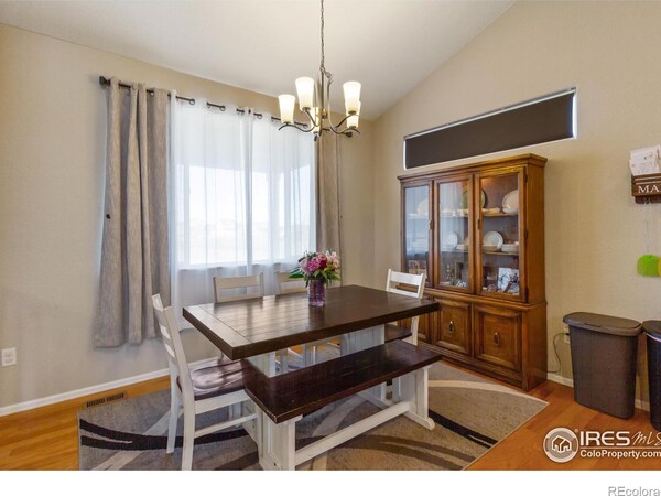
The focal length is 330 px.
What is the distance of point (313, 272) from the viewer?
216cm

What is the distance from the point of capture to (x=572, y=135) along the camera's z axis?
8.89ft

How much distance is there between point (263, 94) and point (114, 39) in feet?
4.26

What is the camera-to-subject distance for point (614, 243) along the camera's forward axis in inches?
98.4

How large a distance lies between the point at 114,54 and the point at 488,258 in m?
3.52

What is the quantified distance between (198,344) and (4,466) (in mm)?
1443

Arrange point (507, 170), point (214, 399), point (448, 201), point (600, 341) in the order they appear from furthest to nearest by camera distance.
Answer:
1. point (448, 201)
2. point (507, 170)
3. point (600, 341)
4. point (214, 399)

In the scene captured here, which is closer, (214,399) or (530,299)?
(214,399)

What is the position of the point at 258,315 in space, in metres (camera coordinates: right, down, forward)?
(-0.44, 0.41, 2.01)

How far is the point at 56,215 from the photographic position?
2.41 m

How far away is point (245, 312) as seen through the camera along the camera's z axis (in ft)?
6.84

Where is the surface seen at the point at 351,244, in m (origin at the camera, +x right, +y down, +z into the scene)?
(0.26, -0.05, 4.16)

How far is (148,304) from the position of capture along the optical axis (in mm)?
2673

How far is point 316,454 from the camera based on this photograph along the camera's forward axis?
174 cm

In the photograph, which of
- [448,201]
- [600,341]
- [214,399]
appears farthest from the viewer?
[448,201]

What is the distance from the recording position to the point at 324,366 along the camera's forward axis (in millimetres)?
1993

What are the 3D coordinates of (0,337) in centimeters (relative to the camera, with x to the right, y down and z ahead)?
(-227, 62, 226)

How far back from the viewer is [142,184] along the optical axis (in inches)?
102

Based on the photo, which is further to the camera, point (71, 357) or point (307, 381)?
point (71, 357)

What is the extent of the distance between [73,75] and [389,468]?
3373 millimetres

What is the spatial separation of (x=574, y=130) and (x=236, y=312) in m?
2.93

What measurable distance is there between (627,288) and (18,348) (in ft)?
14.3
